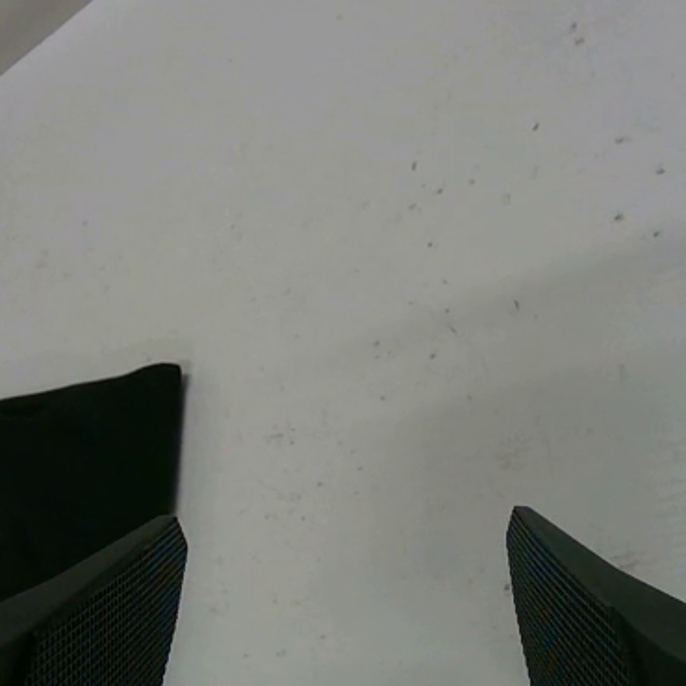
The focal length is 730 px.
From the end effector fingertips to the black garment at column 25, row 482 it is 28 cm.
